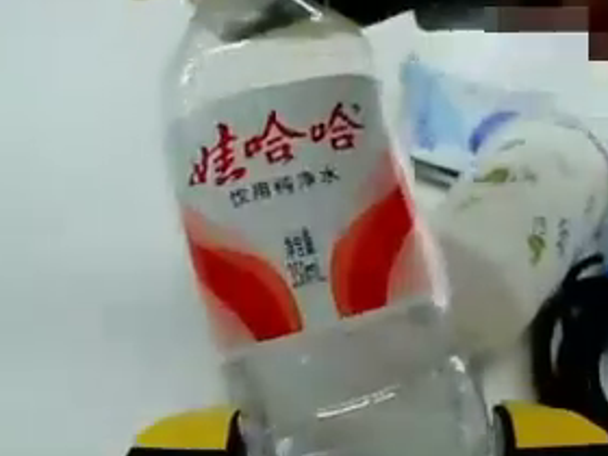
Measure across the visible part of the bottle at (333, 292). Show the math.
True size ≈ 5.3 cm
Endpoints: (212, 318), (437, 271)
Size in the image = √((437 − 212)² + (318 − 271)²) = 230 px
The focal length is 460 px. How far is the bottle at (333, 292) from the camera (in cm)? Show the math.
Distance = focal length × true size / size in the image = 460 × 5.3 / 230 = 10.6 cm
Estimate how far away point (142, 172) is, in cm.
21.5
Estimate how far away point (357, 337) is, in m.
0.096
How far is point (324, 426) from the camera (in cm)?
9.3
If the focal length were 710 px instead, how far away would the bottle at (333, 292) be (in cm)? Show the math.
Distance = focal length × true size / size in the image = 710 × 5.3 / 230 = 16.4 cm
